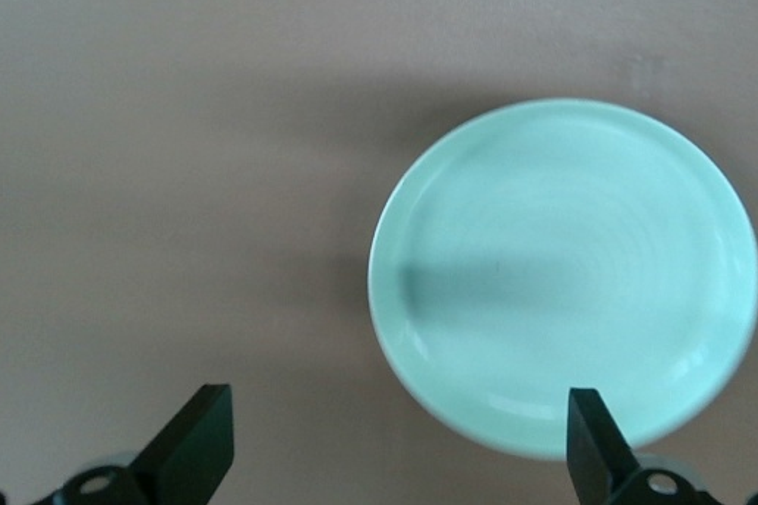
* **gap fingertips the green plate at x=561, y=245 (centimeters):** 14.1
